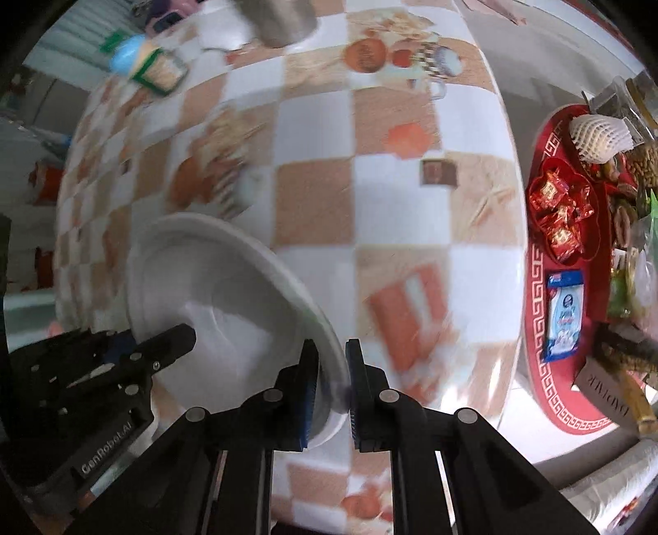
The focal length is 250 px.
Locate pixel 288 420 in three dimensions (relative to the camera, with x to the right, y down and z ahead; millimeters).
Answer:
(-13, 43, 69)

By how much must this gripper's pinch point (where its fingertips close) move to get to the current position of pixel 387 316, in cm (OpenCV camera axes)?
(3.5, -1.4, 3.0)

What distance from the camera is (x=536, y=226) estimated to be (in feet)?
0.87

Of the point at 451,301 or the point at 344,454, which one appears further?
the point at 344,454

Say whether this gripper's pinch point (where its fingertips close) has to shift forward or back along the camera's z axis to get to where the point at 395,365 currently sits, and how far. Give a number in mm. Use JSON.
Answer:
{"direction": "forward", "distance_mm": 30}

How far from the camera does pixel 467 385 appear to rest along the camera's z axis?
0.15 m

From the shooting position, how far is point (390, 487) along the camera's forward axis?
0.16 m

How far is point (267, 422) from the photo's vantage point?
0.07 meters

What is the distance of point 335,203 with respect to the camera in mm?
164

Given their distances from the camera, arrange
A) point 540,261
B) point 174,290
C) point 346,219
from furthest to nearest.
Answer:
point 540,261 → point 346,219 → point 174,290

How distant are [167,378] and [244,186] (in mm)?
151

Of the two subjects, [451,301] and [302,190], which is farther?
[302,190]

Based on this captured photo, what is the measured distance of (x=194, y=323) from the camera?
0.471ft

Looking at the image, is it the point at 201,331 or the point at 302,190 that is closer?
the point at 201,331

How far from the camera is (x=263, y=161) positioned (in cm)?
17.3

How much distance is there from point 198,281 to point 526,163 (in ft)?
1.57

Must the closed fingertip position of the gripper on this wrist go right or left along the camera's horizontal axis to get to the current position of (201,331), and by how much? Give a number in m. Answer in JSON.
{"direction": "left", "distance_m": 0.084}

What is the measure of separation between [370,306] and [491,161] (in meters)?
0.13

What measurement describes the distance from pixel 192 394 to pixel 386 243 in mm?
164

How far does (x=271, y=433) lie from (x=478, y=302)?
0.14 m

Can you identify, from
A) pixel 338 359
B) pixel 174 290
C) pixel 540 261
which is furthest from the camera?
pixel 540 261

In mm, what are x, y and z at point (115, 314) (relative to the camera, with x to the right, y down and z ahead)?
(-264, 41, 225)

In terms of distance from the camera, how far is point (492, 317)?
141 mm

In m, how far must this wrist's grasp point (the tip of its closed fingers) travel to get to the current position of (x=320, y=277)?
0.06

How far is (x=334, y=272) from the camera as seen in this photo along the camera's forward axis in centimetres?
16.7

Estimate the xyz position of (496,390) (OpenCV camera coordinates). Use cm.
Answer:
(11.8, 7.8, 14.2)

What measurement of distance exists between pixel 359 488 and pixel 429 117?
306mm
